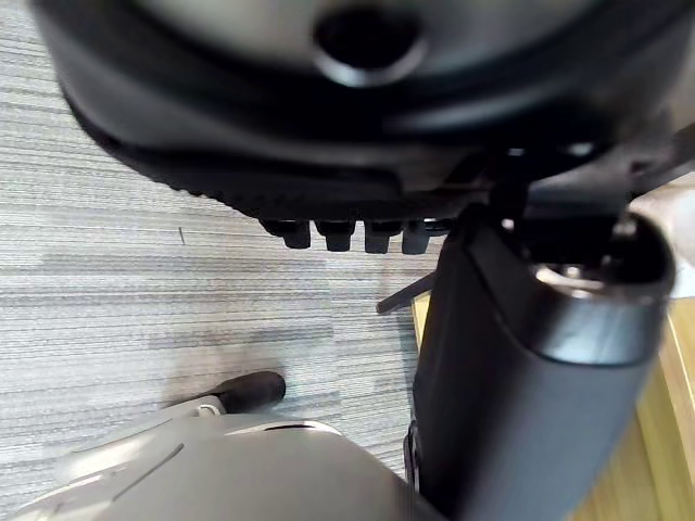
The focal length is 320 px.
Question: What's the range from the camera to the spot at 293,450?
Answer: 9.1 centimeters.

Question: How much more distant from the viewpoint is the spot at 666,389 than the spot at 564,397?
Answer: 20.4 centimeters.

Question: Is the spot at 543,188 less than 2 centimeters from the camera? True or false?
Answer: False.

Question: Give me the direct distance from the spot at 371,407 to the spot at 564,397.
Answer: 57.6 centimeters.

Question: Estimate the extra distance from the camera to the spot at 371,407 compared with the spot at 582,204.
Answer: 52.7 centimeters.

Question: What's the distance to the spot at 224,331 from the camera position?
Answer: 52.0 centimeters.

